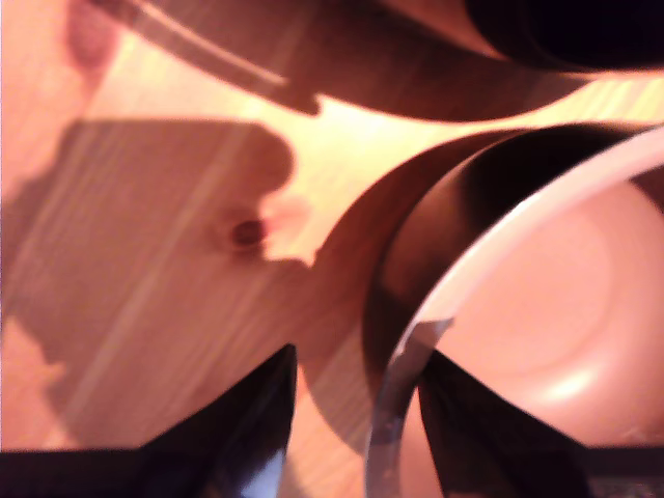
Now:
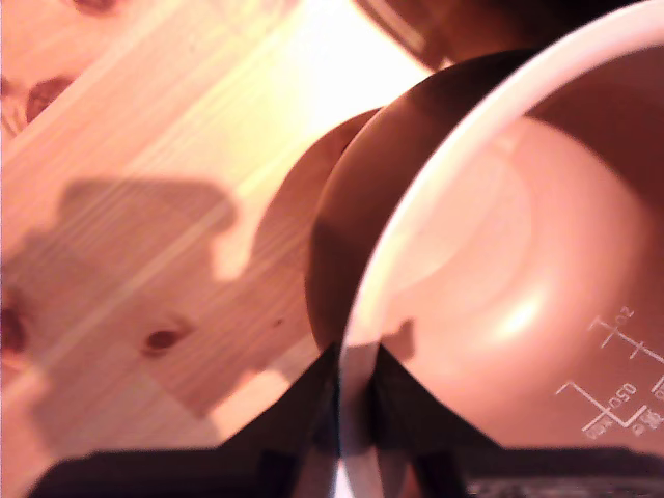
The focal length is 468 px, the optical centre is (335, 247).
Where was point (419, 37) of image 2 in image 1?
[282, 72]
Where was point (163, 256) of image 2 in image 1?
[62, 417]
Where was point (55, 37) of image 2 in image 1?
out of view
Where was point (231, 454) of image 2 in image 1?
on the gripper
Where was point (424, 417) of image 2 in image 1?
on the gripper
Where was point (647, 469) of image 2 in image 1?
on the gripper
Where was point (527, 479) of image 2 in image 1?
on the gripper
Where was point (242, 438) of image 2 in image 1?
on the gripper
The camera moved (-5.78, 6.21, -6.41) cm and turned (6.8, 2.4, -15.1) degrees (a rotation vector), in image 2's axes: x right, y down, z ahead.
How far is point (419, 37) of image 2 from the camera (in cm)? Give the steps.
Match in image 1: (282, 72)
Lens distortion: small
Corrected for the turn = (282, 72) rotated by (-6.8, -2.4, 15.1) degrees = (303, 122)
Disparity in x = 303 − 419 = -116 px
Pixels from centre = 303 − 335 = -32 px
Depth = (focal length × move right − pixels from centre × move ahead) / disparity = (468 × (-5.78) − (-32) × (-6.41)) / (-116) = (-2705.04 − 205.12) / (-116) = -2910.16 / (-116) = 25.1 cm
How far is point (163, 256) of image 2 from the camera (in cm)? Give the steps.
Match in image 1: (62, 417)
Lens distortion: small
Corrected for the turn = (62, 417) rotated by (-6.8, -2.4, 15.1) degrees = (-23, 401)
Disparity in x = -23 − 163 = -186 px
Pixels from centre = -23 − 335 = -358 px
Depth = (focal length × move right − pixels from centre × move ahead) / disparity = (468 × (-5.78) − (-358) × (-6.41)) / (-186) = (-2705.04 − 2294.78) / (-186) = -4999.82 / (-186) = 26.9 cm
